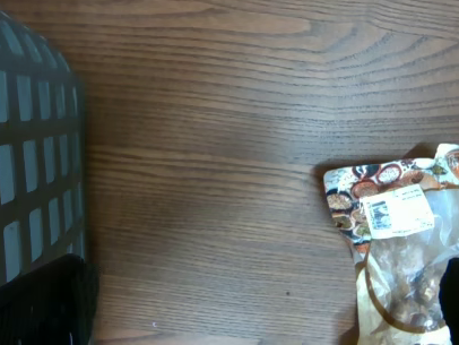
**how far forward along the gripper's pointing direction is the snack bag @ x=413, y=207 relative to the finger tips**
6.5 inches

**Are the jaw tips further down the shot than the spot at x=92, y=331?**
No

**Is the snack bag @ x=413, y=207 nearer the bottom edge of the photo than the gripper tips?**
No

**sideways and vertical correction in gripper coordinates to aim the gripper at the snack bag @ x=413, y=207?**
Right by 4.5 inches and down by 3.9 inches

